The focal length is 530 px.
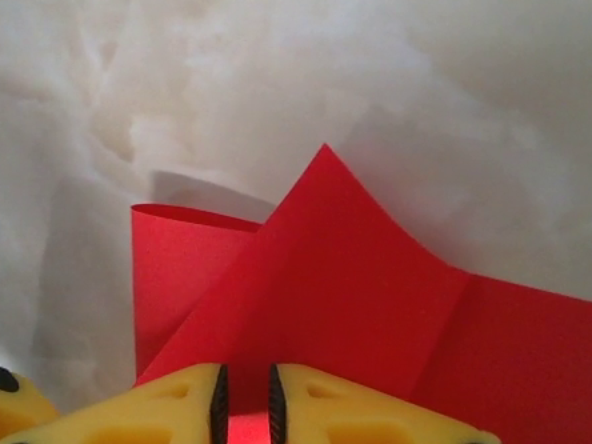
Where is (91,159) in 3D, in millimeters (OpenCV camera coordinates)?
(-46, -14, 114)

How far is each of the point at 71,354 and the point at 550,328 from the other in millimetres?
110

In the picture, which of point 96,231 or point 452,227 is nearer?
point 452,227

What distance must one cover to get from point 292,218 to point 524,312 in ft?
0.120

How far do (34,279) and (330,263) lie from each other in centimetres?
8.8

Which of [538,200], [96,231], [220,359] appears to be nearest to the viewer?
[538,200]

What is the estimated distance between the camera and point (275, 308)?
9.2 cm

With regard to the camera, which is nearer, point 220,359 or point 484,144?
point 484,144

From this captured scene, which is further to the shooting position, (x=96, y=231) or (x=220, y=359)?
(x=96, y=231)

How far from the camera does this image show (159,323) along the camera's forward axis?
11.1 centimetres

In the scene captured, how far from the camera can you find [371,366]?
8.7 cm

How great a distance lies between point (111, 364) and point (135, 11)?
82 millimetres

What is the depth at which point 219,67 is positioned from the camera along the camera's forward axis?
0.093 metres

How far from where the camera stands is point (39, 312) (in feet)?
0.444

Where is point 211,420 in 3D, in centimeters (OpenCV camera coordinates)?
(-1.3, 2.9, 7.8)

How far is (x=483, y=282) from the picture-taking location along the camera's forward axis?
0.261 feet

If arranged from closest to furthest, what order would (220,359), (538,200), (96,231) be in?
(538,200)
(220,359)
(96,231)

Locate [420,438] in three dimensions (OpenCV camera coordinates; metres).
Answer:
(0.015, 0.027, 0.069)

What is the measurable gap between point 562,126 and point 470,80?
13 mm

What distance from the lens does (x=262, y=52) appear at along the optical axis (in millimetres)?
89

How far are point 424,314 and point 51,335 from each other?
10.0 cm

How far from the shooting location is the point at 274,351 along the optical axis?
93mm

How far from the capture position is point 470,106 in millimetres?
76
